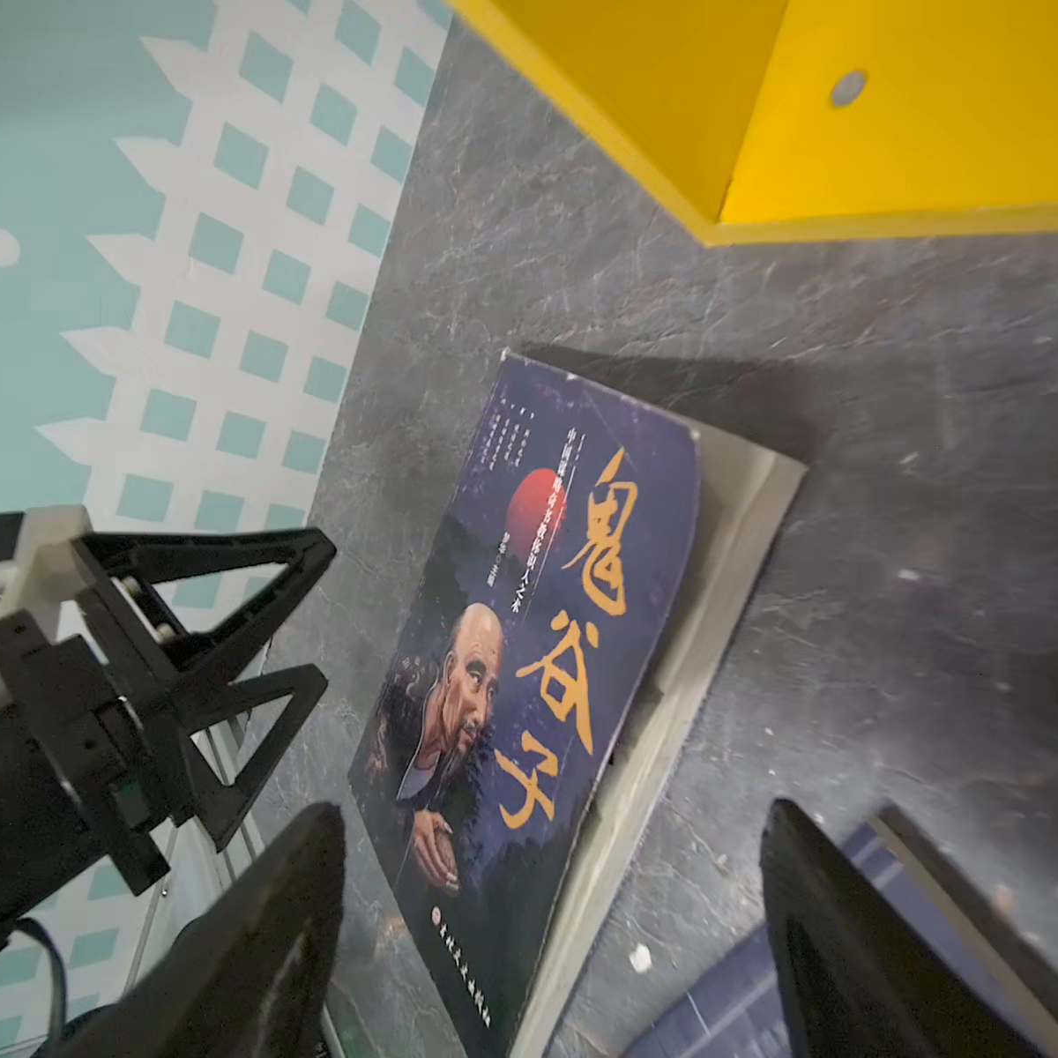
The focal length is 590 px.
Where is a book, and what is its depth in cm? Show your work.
Pixel: (610, 519)
Endpoints: (433, 978), (655, 408)
Apparent size = √((655 - 433)² + (978 - 408)²) = 612 px
Real size ≈ 20.7 cm
Distance from the camera = focal length × real size / apparent size = 590 × 20.7 / 612 = 20.0 cm
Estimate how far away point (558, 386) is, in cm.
22.5
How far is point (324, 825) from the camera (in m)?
0.087
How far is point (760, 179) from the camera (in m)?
0.185
